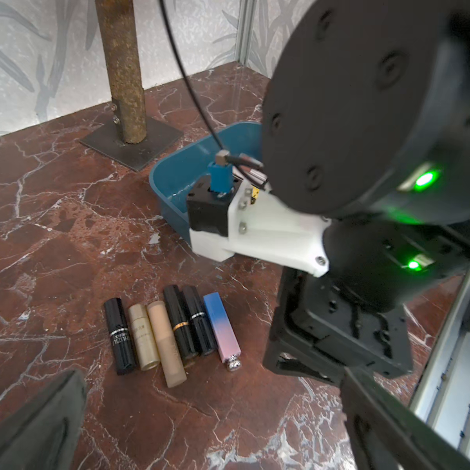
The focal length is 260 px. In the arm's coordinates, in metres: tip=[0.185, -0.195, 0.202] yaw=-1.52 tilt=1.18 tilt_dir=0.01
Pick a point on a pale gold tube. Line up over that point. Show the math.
Pale gold tube: at (171, 363)
Where the gripper would land: (192, 438)
Offset right in the image ≈ -0.023 m
Offset up in the image ≈ 0.056 m
Image right, in the arm's axes = (cos(yaw), sin(yaw)) = (cos(-1.52), sin(-1.52)) = (0.051, -0.999)
Image up, in the arm's axes = (-sin(yaw), cos(yaw)) = (0.999, 0.051)
Move = offset right × image right + offset up × image up = -0.023 × (0.051, -0.999) + 0.056 × (0.999, 0.051) = (0.055, 0.026) m
Goal = tip + move = (0.185, -0.195) + (0.055, 0.026) = (0.240, -0.169) m
Length of the move = √(0.055² + 0.026²) = 0.061 m
Lined up to begin with (within 0.02 m)? 0.061 ≥ 0.02, so no
